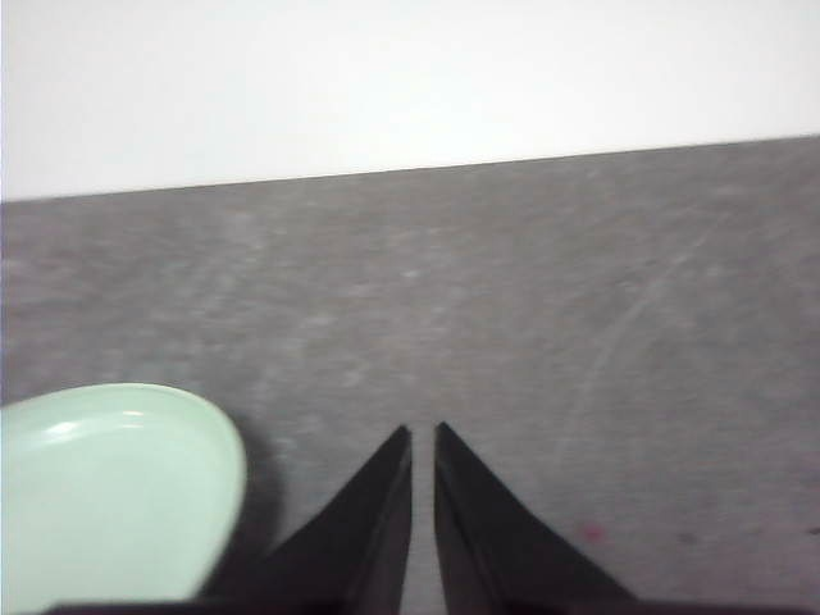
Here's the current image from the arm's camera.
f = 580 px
Project the fingertip-to-shallow mint-green plate at pixel 109,493 vector onto the approach axis: how long is it (mm)? Answer in a sentence.
Counting only the direction the gripper points, the shallow mint-green plate at pixel 109,493 is ahead of the jaw tips by 136 mm.
Horizontally speaking, is the shallow mint-green plate at pixel 109,493 right of the tool tip?
No
For the hand to aim right at the shallow mint-green plate at pixel 109,493, up or down according to its camera? Answer in a sentence.
To line up on the shallow mint-green plate at pixel 109,493, the camera view shows the gripper should go down.
